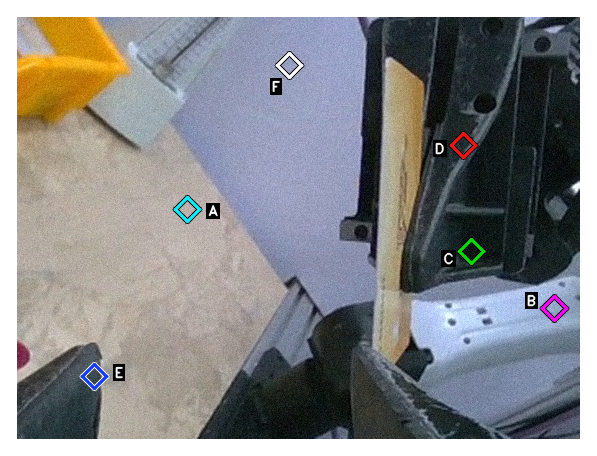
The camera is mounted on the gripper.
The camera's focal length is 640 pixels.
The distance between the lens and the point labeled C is 25.1 cm.
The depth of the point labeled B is 53.6 cm.
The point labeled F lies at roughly 76.9 cm from the camera.
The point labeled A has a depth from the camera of 68.4 cm.
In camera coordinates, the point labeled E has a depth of 14.0 cm.
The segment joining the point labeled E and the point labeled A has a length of 55.2 cm.
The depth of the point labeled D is 22.0 cm.
